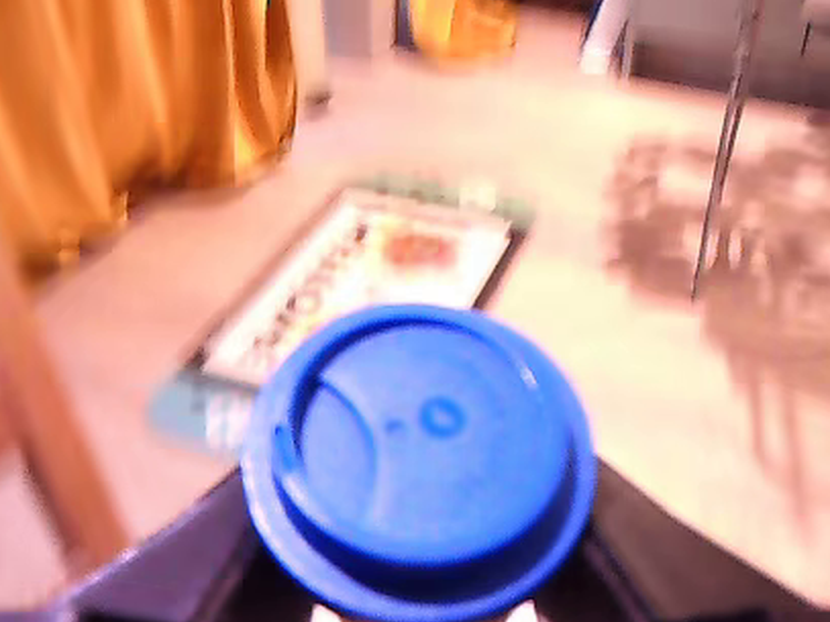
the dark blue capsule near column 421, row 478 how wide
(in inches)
about 1.4 in

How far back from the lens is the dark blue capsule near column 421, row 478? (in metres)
about 0.093 m

